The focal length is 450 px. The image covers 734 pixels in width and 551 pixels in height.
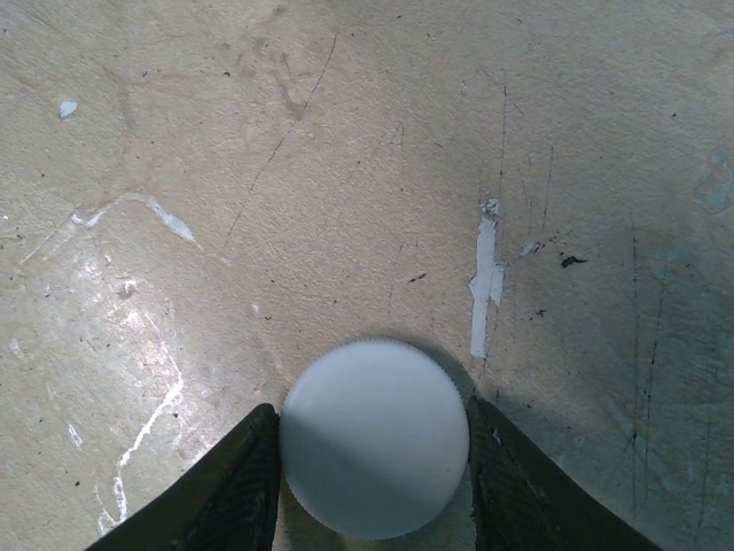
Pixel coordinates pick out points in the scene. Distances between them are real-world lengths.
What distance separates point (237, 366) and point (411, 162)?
0.063 m

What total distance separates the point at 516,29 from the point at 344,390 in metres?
0.098

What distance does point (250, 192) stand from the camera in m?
0.107

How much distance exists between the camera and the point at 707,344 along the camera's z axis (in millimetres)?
104

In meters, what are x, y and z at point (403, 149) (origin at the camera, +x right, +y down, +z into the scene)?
(0.009, -0.030, 0.109)

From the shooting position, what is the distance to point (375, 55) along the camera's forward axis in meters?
0.112

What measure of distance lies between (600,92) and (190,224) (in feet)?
0.347

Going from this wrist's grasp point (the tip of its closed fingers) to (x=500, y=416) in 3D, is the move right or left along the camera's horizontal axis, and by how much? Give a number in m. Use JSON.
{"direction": "right", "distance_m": 0.023}

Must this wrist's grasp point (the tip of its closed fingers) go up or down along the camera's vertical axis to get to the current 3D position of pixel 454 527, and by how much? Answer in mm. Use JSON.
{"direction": "down", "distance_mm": 23}

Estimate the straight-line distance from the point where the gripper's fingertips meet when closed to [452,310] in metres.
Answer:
0.031

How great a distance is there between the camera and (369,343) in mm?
94

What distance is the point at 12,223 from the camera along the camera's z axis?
0.106m

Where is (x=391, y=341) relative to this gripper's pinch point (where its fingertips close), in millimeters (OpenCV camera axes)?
(4, -18, 0)

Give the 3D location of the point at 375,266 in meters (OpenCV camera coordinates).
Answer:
(0.002, -0.001, 0.105)

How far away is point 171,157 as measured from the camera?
0.108 meters

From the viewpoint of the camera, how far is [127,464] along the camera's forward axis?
9.9cm

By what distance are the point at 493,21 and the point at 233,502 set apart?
0.397ft

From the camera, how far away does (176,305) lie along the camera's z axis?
0.104 metres

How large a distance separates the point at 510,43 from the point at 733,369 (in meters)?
0.094

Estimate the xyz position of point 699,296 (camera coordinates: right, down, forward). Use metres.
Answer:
(0.078, 0.006, 0.105)

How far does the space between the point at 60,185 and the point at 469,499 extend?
0.395 ft

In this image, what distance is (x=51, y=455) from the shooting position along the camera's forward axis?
0.100m
